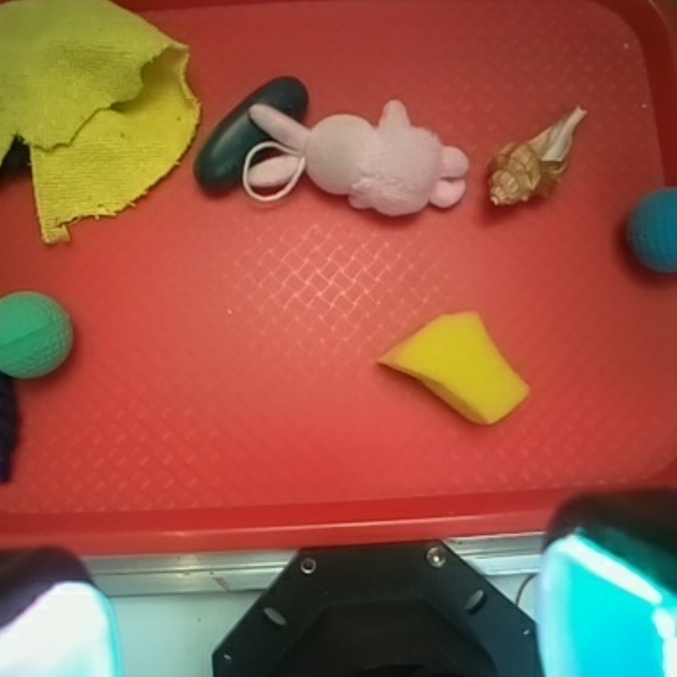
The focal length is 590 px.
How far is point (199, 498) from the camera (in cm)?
28.0
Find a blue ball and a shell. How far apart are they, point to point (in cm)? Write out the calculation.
Blue ball: at (676, 228), depth ≈ 26.3 cm
Shell: at (532, 163), depth ≈ 26.5 cm
Offset across the image ≈ 7.2 cm
Depth offset = 26.5 − 26.3 = 0.2 cm
Total distance = √(offset across the image² + depth offset²) = √(7.2² + 0.2²) = 7.2 cm
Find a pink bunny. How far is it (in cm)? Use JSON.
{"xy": [380, 160], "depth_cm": 26.3}
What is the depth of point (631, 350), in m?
0.29
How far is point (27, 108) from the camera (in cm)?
27.0
